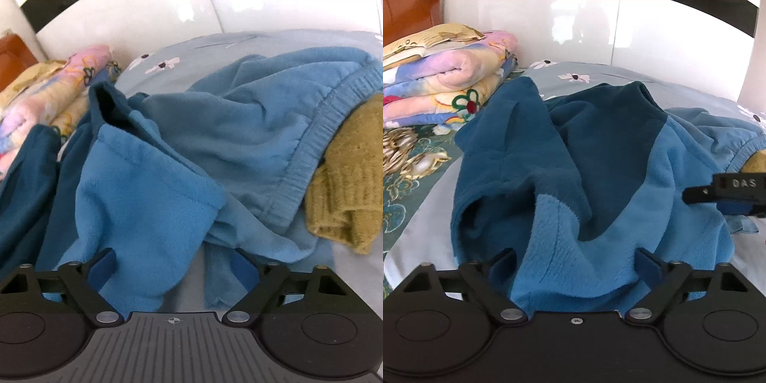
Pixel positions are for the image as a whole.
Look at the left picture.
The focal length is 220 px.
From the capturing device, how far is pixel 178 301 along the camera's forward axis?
13.9 cm

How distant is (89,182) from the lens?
0.518 feet

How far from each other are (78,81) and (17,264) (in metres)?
0.651

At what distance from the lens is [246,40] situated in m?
0.567

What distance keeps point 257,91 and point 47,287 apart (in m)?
0.189

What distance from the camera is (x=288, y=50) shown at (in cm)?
43.5

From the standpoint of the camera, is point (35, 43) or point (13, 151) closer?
point (13, 151)

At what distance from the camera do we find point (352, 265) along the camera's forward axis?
0.404 feet

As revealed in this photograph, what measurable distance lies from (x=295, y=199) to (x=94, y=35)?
4.542ft

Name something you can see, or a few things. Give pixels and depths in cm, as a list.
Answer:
- mustard knitted sweater (359, 177): 12.3 cm
- smoother blue garment (265, 132): 17.1 cm

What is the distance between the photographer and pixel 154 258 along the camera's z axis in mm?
135

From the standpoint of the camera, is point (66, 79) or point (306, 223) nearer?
point (306, 223)

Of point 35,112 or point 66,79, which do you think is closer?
point 35,112

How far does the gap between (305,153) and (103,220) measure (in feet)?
0.541

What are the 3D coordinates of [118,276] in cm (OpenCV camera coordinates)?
(-4.6, 5.5, 12.9)

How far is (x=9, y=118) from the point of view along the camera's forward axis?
43.5 centimetres

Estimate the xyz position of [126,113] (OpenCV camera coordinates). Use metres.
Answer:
(-0.056, -0.069, 0.180)

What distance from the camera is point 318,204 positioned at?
5.71 inches
